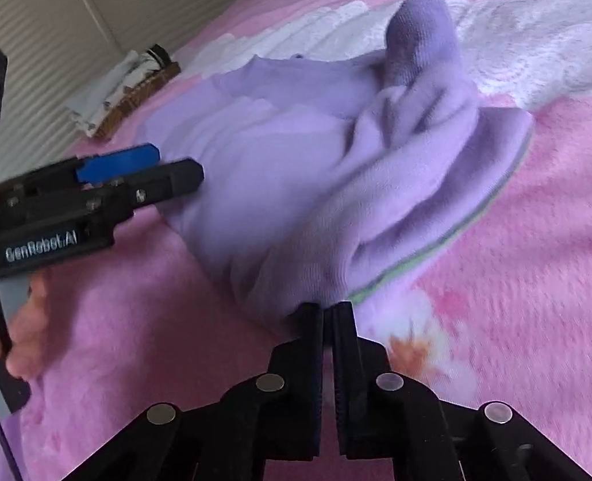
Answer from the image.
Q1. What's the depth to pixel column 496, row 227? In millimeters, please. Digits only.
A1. 123

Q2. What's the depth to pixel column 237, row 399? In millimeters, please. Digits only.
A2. 74

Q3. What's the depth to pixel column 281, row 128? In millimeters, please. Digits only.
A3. 203

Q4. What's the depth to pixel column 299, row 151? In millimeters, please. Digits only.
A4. 183

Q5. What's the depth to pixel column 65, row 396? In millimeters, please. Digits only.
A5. 178

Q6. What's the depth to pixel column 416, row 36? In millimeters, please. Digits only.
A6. 141

